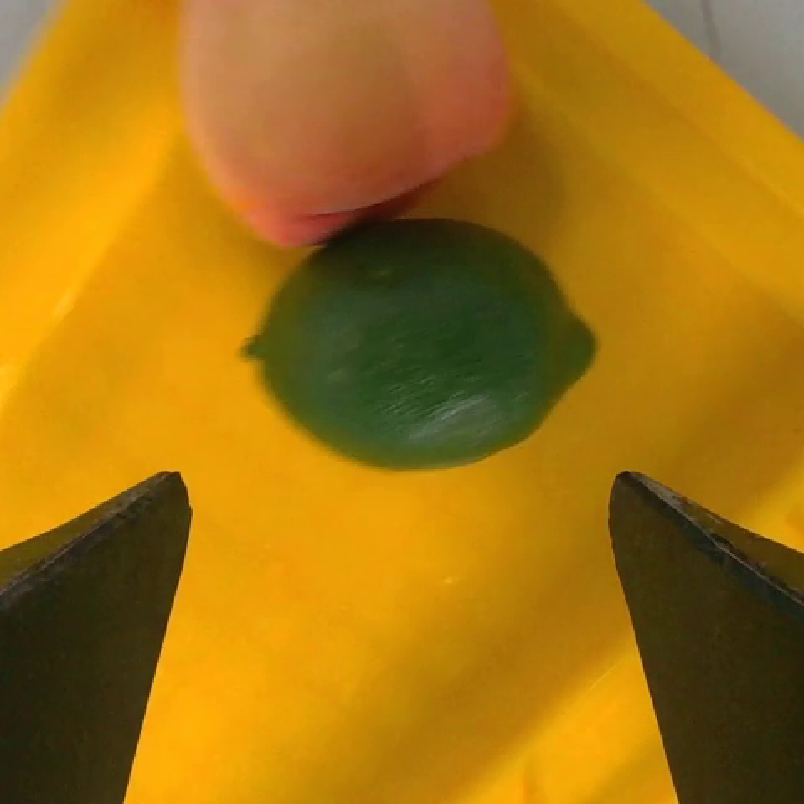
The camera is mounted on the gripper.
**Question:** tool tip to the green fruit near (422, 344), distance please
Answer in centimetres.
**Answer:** 4 cm.

